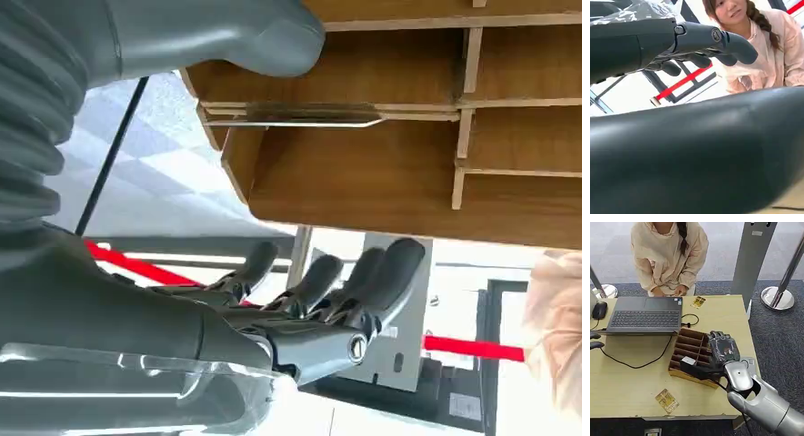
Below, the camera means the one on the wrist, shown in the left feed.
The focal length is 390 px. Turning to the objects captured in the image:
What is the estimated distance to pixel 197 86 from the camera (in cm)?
15.8

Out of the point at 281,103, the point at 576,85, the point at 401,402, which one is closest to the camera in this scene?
the point at 576,85

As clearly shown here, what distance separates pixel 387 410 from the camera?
0.949 m

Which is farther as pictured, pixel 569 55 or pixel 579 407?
pixel 579 407

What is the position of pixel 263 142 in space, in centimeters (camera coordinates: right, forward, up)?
(-1.3, 20.2, 3.9)

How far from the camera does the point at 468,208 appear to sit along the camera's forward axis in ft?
0.517

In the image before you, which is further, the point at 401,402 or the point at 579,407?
the point at 401,402

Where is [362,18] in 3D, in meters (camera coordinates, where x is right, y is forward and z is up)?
(0.021, 0.114, 0.059)

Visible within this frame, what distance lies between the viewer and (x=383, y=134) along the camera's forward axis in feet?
0.599

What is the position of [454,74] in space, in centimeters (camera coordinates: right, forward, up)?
(5.5, 12.8, 4.8)

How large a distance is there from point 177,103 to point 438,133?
200.8 centimetres

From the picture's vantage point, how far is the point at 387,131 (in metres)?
0.182

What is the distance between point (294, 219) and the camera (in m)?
0.183

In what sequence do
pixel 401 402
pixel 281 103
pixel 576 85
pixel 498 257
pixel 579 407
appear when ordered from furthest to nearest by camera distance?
pixel 498 257
pixel 401 402
pixel 579 407
pixel 281 103
pixel 576 85

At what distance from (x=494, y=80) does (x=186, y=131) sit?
2283 mm

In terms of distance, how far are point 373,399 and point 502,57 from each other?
3.306 feet

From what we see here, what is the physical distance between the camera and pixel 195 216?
3.779m

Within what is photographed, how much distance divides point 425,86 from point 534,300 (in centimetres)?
77.3

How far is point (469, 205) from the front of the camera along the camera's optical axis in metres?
0.158

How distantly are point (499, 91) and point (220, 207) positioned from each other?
132.26 inches

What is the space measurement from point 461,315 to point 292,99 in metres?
3.549

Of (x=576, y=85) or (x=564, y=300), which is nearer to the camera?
(x=576, y=85)

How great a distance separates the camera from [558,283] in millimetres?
700
